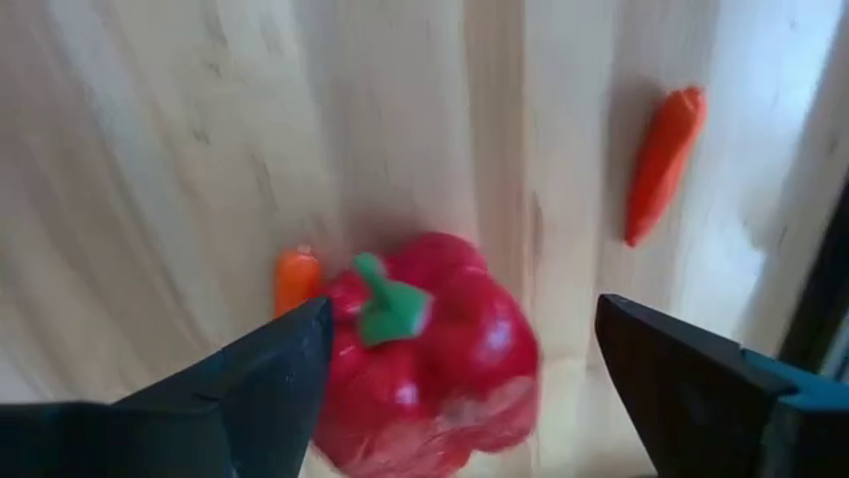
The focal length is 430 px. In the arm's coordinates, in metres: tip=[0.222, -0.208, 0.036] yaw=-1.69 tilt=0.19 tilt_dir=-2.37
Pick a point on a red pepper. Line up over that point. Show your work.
Red pepper: at (431, 400)
Where the gripper would land: (474, 313)
Offset right in the image ≈ -0.014 m
Offset up in the image ≈ -0.013 m
Image right, in the arm's axes = (cos(yaw), sin(yaw)) = (cos(-1.69), sin(-1.69)) = (-0.119, -0.993)
Image up, in the arm's axes = (-sin(yaw), cos(yaw)) = (0.993, -0.119)
Move = offset right × image right + offset up × image up = -0.014 × (-0.119, -0.993) + (-0.013) × (0.993, -0.119) = (-0.011, 0.015) m
Goal = tip + move = (0.222, -0.208) + (-0.011, 0.015) = (0.211, -0.193) m
Distance to move = √((-0.011)² + 0.015²) = 0.019 m
Already lined up (within 0.02 m)? 0.019 < 0.02, so yes
